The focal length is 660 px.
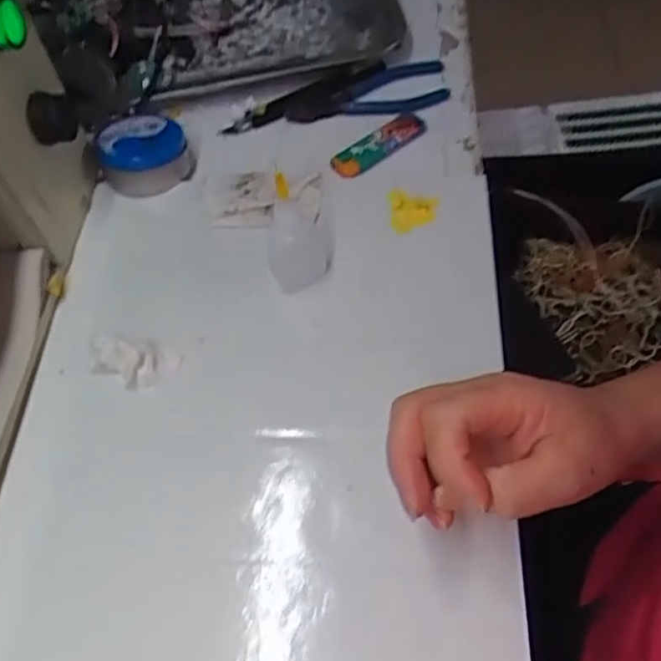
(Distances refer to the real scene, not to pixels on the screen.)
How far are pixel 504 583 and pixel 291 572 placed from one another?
4.03 inches

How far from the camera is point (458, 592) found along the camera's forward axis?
315 millimetres

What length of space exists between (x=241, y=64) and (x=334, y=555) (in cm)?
37.7

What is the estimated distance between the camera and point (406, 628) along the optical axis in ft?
1.019

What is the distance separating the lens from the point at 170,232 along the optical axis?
451mm

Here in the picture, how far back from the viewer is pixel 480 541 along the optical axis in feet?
1.061

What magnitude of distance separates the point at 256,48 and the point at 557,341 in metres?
0.401

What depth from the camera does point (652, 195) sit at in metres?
0.732

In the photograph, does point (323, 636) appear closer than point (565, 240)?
Yes

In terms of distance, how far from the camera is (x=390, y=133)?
48.0cm

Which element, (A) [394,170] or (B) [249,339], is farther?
(A) [394,170]

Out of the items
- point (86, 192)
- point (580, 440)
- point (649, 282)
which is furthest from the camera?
point (649, 282)

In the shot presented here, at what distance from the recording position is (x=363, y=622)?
1.028ft

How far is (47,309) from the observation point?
1.344 ft

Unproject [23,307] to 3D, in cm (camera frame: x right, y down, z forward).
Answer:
(-18.6, -1.4, 40.2)

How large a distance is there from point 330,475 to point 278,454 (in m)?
0.030

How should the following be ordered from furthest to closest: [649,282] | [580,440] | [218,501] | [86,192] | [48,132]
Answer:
[649,282] → [86,192] → [48,132] → [218,501] → [580,440]

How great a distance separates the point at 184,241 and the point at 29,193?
0.324ft

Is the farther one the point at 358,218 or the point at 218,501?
the point at 358,218

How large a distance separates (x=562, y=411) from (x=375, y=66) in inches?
12.88

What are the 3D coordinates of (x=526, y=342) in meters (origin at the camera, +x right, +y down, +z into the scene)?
(0.198, 0.012, 0.673)

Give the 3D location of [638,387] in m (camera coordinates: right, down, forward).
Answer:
(0.156, 0.029, 0.336)

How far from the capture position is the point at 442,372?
43.0cm
